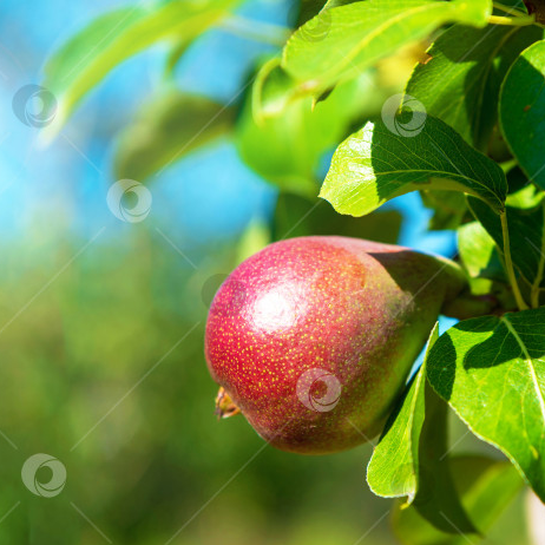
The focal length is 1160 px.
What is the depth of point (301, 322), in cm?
35.4
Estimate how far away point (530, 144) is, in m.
0.314
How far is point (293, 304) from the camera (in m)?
0.356
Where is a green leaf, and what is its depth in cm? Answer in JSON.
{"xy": [537, 392], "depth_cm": 31.2}
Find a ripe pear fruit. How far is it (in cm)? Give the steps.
Location: (323, 337)
Opposite edges: (217, 406), (444, 260)
Apparent span = √((444 − 217)² + (406 − 260)²) = 270 px
Physical span ≈ 8.4 cm
Depth = focal length × physical span ÷ apparent span = 1160 × 8.4 ÷ 270 = 36.1 cm
